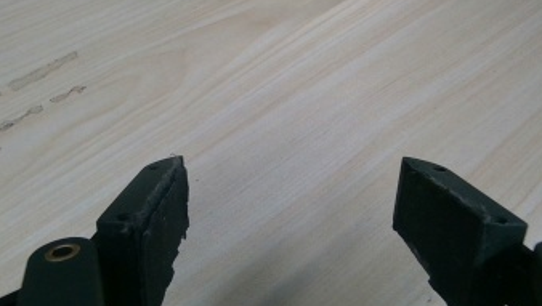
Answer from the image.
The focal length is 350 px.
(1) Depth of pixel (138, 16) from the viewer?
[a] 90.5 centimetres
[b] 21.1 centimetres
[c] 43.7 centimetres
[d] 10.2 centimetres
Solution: b
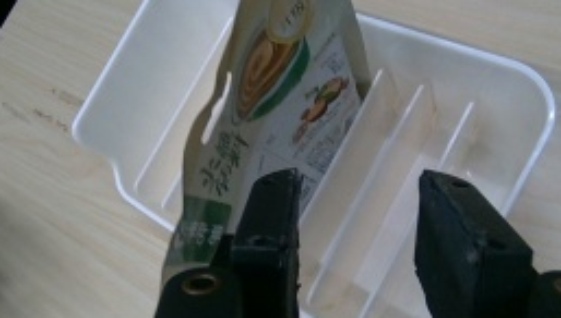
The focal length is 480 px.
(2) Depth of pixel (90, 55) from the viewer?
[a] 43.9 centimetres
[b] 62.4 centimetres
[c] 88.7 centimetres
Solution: a
